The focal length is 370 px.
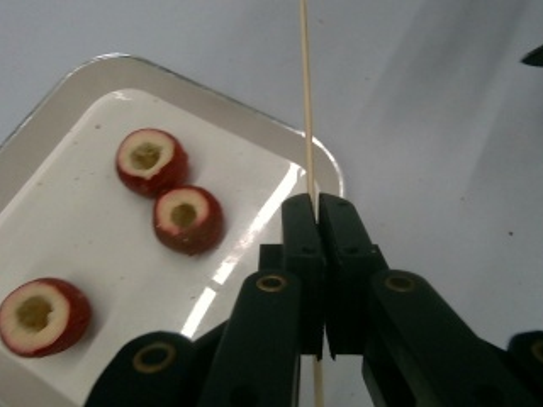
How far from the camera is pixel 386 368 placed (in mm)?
68

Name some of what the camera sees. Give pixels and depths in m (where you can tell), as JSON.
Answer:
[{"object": "smooth white tray", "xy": [55, 170], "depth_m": 0.182}, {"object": "thin wooden skewer", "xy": [306, 92]}]

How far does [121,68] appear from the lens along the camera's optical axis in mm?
188

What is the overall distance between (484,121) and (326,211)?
13.7 cm

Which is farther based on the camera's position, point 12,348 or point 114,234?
point 114,234

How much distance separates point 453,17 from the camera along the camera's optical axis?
207mm

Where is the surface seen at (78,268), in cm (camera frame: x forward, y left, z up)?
(16.4, 8.6, -2.9)

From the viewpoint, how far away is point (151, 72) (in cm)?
18.4

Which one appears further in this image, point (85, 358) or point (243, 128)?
point (243, 128)

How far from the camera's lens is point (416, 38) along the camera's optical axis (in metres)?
0.20

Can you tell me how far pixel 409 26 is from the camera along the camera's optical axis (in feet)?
0.68

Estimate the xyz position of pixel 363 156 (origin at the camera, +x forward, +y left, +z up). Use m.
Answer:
(0.180, -0.045, 0.023)

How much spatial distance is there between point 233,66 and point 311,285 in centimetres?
15.9

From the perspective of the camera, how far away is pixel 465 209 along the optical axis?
0.550 feet

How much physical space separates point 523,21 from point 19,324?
0.937 ft

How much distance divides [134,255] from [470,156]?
16.5cm

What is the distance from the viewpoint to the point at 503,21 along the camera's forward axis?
0.20 m

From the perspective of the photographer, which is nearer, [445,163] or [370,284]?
[370,284]
